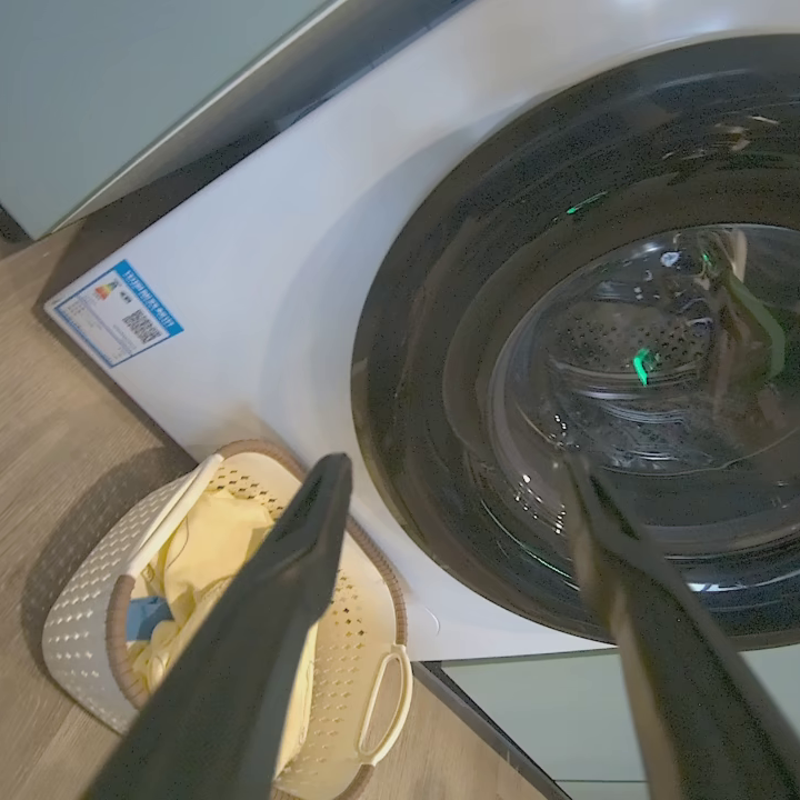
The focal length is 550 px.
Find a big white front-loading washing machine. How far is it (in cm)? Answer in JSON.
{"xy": [739, 246], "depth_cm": 32.2}
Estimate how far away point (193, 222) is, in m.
0.379
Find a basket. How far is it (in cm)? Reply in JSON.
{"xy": [250, 470], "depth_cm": 48.5}
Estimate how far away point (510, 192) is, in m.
0.289
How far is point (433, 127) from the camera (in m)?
0.305
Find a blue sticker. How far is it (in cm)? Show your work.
Position in the image: (117, 315)
Endpoints: (89, 283), (144, 350)
Size in the image = √((144 - 89)² + (350 - 283)²) = 87 px
True size ≈ 6.8 cm
Distance = focal length × true size / size in the image = 550 × 6.8 / 87 = 43.0 cm
